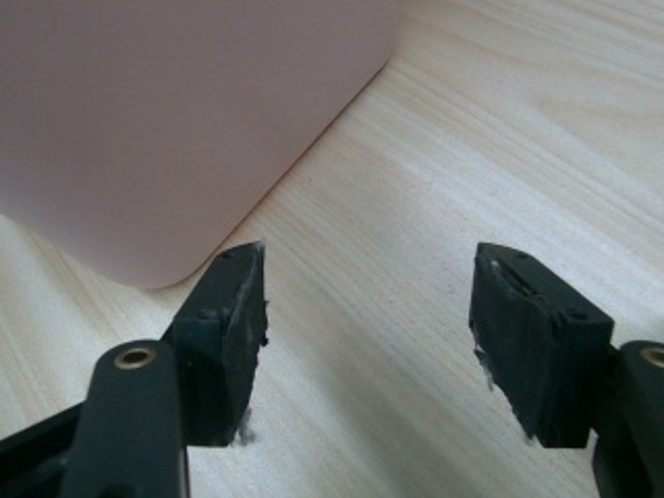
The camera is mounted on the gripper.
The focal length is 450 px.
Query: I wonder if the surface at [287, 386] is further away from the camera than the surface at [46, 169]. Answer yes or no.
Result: yes
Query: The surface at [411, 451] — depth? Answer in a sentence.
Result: The surface at [411, 451] sits about 4.7 in away.
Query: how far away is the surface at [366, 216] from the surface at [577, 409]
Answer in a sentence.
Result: The distance is about 3.7 in.
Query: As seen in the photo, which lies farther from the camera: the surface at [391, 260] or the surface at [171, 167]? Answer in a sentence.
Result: The surface at [391, 260] is further.
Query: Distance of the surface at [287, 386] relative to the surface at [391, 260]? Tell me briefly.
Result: Looks like 2.0 in.
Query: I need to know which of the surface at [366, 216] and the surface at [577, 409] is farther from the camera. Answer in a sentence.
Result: That's the surface at [366, 216].
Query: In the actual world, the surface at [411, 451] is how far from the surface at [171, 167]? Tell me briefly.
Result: Just about 3.9 in.
